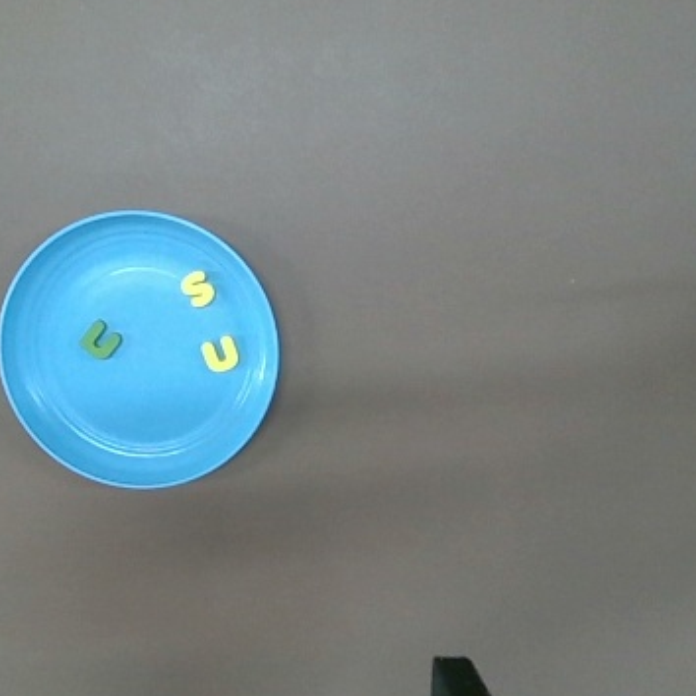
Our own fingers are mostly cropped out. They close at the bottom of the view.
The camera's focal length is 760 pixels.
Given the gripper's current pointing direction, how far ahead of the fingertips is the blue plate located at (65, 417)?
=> 15.6 inches
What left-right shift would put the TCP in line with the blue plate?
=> Left: 5.2 inches
